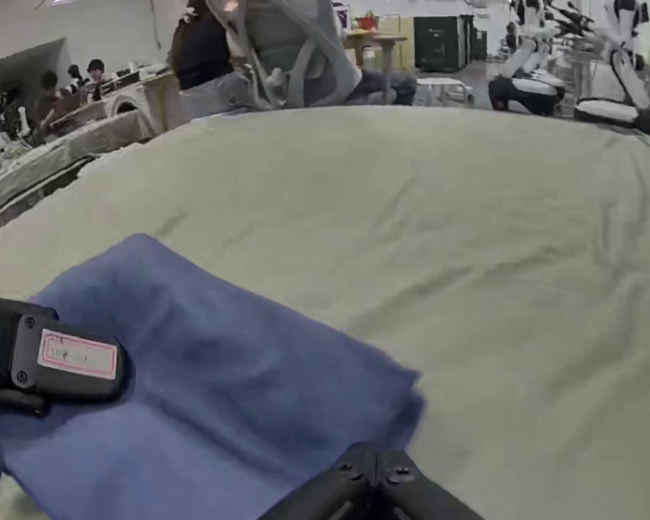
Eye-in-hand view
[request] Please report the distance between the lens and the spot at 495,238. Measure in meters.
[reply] It's 0.32 meters away.
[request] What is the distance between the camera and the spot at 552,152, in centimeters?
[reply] About 54 centimeters.
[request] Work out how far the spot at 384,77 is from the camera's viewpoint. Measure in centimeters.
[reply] Estimated at 141 centimeters.
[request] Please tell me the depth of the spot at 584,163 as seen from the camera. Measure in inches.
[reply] It's 19 inches away.
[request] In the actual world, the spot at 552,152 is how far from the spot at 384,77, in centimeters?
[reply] I'd say 106 centimeters.
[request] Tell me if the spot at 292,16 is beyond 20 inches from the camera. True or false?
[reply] true
